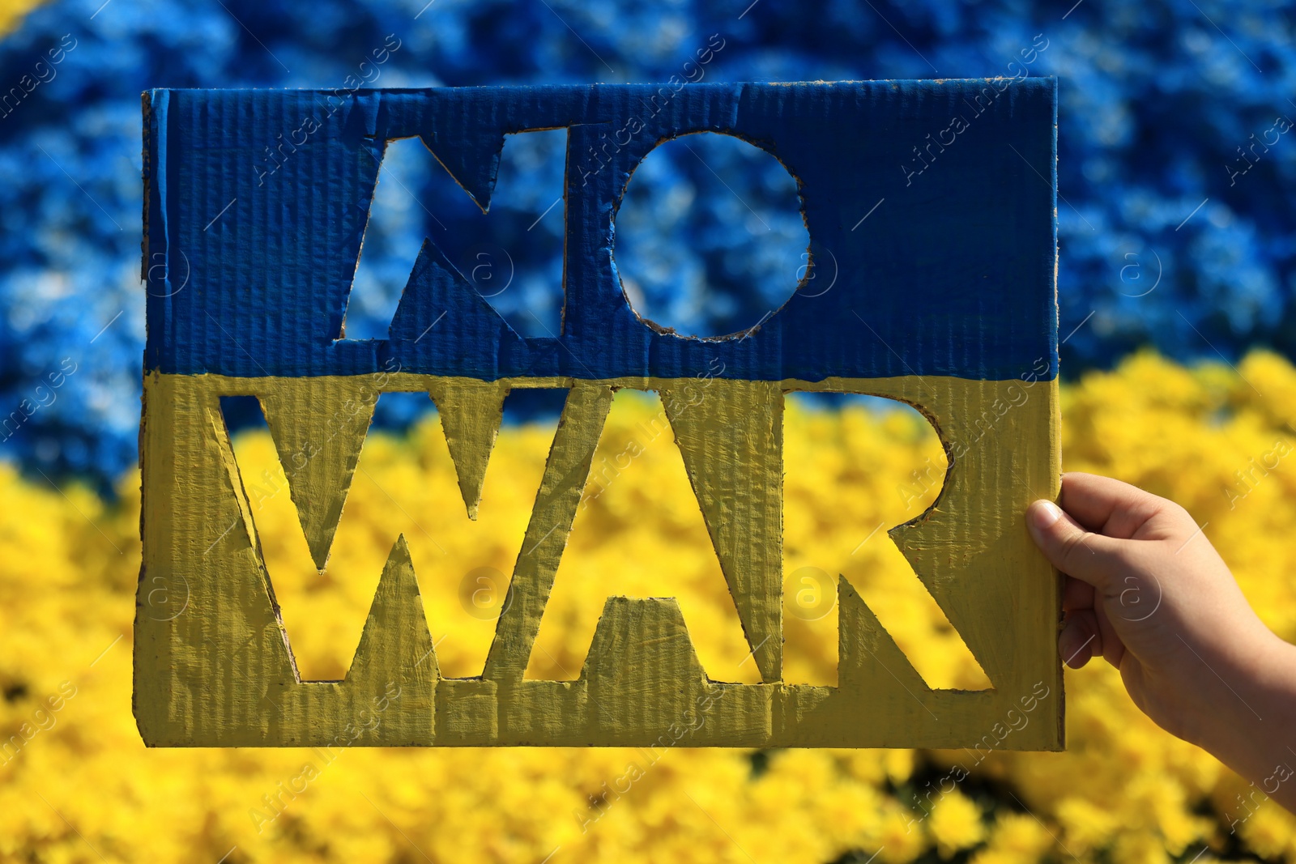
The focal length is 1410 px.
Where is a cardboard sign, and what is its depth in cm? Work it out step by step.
Pixel: (446, 345)
Endpoints: (142, 429), (1055, 390)
Span in the image = √((1055 − 142)² + (429 − 390)²) = 914 px
Real span ≈ 41.5 cm
Depth = focal length × real span / span in the image = 1410 × 41.5 / 914 = 64.0 cm
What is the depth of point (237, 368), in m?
0.639
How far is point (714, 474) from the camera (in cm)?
64.0
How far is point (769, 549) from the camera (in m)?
0.642
